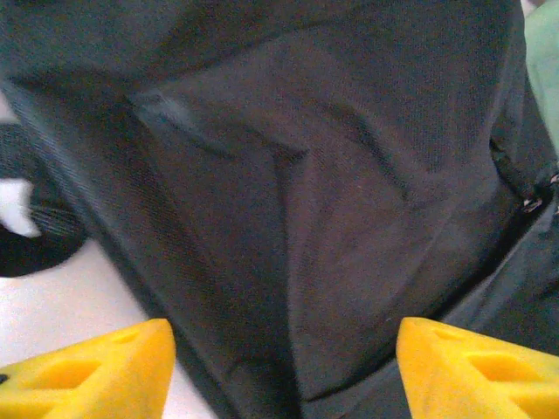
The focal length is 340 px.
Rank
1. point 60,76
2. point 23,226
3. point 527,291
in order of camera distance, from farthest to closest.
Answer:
point 527,291
point 23,226
point 60,76

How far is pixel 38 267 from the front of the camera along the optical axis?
15.0cm

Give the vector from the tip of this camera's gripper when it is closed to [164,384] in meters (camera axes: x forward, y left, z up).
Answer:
(-0.004, 0.032, -0.012)

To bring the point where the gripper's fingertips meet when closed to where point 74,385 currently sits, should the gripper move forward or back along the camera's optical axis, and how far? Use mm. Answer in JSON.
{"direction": "back", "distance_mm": 21}

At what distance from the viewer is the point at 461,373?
63 millimetres

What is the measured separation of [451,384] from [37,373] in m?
0.08

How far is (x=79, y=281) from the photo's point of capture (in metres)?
0.16

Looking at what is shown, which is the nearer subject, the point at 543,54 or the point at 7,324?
the point at 7,324

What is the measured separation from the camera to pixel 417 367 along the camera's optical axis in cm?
8.2

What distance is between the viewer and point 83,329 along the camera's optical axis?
0.523 feet

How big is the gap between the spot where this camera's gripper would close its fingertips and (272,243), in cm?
7.4

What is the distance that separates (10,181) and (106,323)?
3.04 inches

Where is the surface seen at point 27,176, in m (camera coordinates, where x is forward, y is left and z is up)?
(0.147, 0.109, 0.013)

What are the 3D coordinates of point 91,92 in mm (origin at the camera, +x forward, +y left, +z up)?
(128, 71, 43)

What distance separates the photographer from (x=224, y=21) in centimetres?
14.8

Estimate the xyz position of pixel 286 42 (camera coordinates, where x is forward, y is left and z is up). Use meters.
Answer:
(0.157, -0.003, 0.076)

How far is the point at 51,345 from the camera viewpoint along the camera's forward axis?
0.501ft

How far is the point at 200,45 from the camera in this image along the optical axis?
14.3cm

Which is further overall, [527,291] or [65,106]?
[527,291]

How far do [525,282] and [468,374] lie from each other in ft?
0.93

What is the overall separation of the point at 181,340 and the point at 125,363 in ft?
0.25

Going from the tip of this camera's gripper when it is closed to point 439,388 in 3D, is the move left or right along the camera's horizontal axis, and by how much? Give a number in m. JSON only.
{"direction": "right", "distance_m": 0.032}

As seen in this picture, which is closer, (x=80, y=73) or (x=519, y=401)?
(x=519, y=401)

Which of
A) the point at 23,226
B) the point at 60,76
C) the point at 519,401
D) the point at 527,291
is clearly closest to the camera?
the point at 519,401

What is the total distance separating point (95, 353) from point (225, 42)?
0.13 meters

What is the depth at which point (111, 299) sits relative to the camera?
166 mm

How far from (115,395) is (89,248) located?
0.380 ft
